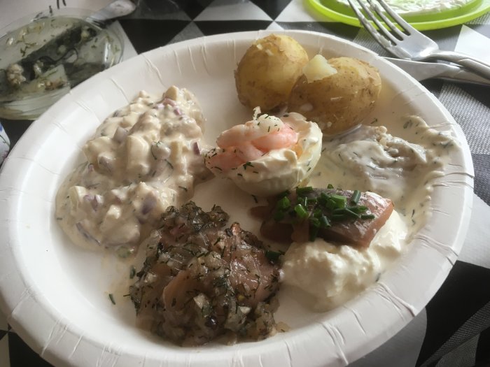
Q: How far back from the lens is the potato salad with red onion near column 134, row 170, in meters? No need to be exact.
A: 0.31m.
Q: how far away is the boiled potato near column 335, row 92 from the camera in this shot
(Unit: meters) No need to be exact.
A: 0.32m.
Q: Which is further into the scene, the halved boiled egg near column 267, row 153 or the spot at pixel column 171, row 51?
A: The spot at pixel column 171, row 51.
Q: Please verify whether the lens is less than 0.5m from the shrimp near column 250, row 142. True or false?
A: True.
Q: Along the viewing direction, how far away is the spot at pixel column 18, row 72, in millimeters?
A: 378mm.
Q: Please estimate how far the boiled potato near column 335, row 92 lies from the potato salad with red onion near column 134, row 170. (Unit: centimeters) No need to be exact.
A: 11cm.
